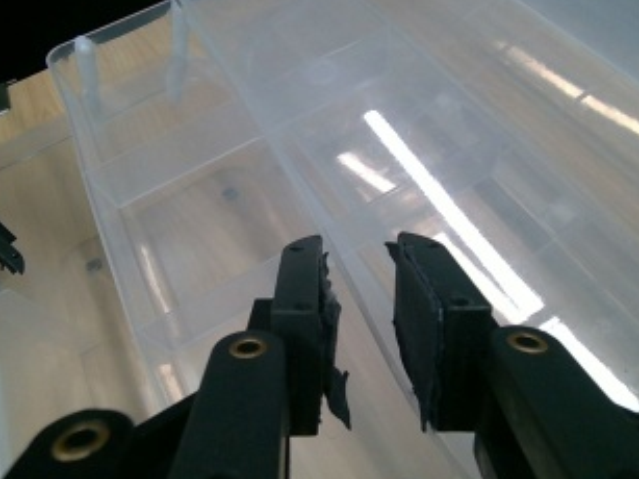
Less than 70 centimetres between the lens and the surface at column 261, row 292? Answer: Yes
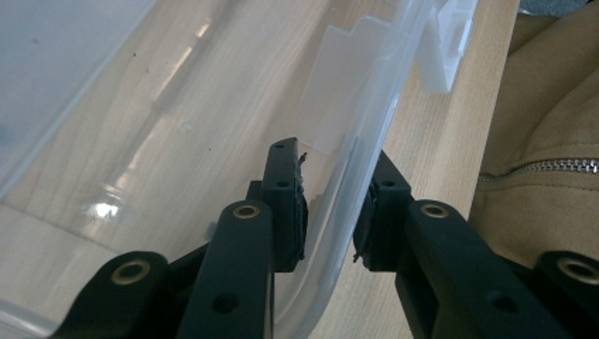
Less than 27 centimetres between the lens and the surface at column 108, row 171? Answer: Yes
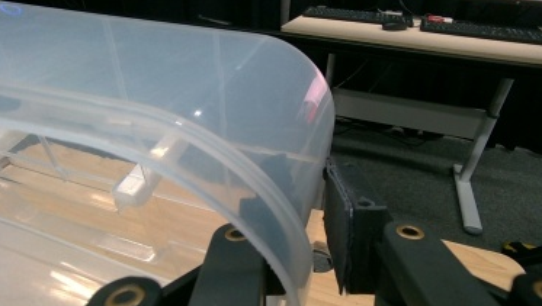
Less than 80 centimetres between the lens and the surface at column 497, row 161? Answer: No
